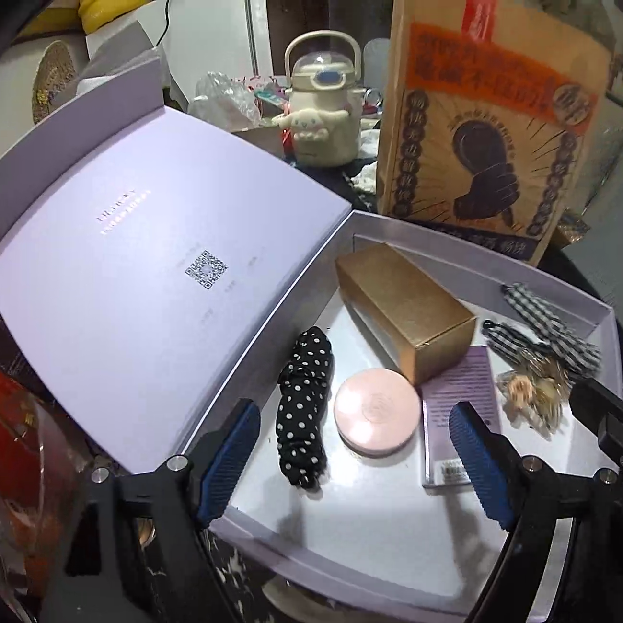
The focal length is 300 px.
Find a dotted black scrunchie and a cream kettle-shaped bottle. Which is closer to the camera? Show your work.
Dotted black scrunchie: pixel (304, 379), depth ≈ 16.8 cm
Cream kettle-shaped bottle: pixel (322, 120), depth ≈ 28.0 cm
Compare the depths: 16.8 < 28.0
Answer: dotted black scrunchie
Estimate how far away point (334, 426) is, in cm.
17.6
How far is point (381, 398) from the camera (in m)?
0.163
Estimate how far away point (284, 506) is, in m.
0.147
